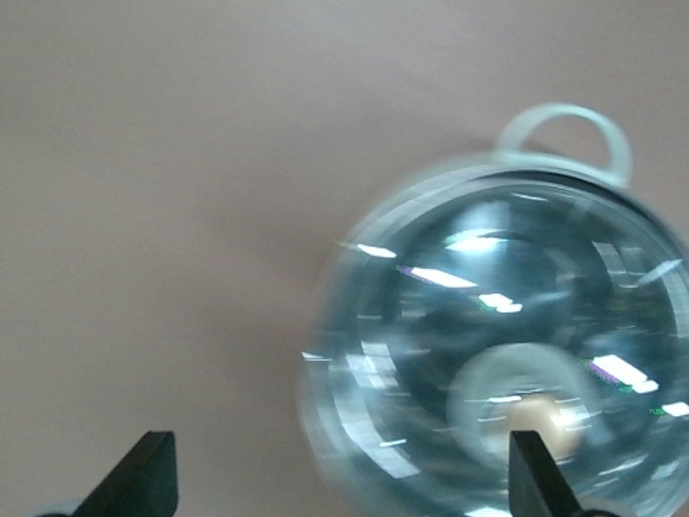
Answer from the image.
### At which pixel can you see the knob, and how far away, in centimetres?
(548, 419), 29 cm

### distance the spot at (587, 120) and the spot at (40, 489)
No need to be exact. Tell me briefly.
That's roughly 58 cm.

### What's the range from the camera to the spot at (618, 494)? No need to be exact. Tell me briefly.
Somewhere near 35 cm.

